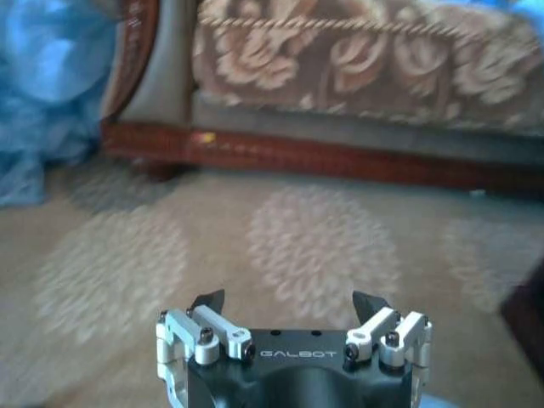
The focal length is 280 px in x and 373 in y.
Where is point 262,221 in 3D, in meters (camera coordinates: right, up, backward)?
(-0.044, -0.033, -0.855)

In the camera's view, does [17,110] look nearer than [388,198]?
Yes

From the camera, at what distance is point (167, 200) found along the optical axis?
0.86 metres

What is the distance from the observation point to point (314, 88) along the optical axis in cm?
70.7

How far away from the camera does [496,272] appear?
836mm

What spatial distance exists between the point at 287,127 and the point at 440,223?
23.43 inches

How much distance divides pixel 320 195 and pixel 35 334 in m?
0.80

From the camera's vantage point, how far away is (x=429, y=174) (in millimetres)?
923

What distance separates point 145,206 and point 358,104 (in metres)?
0.65

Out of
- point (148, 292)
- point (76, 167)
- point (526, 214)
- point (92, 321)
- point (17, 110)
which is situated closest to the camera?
point (92, 321)

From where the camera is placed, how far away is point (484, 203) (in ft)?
3.50

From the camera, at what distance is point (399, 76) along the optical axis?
710 millimetres

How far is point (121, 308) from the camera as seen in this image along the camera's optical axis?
609 mm

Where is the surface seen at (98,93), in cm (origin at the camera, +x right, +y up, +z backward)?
(-55.2, 26.2, -84.8)

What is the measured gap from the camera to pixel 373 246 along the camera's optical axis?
84.6 cm

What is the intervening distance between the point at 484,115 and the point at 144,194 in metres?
1.00

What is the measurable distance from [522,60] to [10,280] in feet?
4.31

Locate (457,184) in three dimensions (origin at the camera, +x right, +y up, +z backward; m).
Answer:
(0.620, 0.056, -0.943)

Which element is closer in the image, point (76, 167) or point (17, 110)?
point (17, 110)

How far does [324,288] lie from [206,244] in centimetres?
33.1

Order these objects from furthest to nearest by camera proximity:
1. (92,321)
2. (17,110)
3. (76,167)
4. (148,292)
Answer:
(76,167) → (17,110) → (148,292) → (92,321)

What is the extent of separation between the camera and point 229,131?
830 mm
